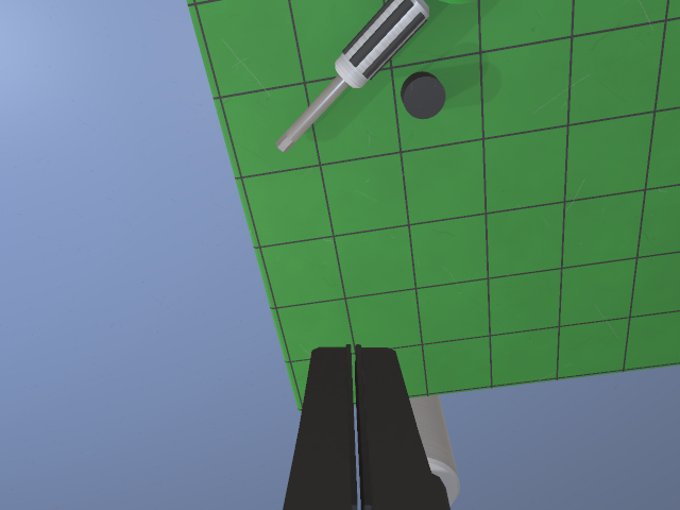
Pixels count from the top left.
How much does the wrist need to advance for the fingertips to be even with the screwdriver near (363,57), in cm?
25.9

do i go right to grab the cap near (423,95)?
yes

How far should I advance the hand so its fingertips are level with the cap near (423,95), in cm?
26.5

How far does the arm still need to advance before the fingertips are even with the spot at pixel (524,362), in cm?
28.3

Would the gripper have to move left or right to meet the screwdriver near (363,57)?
right

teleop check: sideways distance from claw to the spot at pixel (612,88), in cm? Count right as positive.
17.2

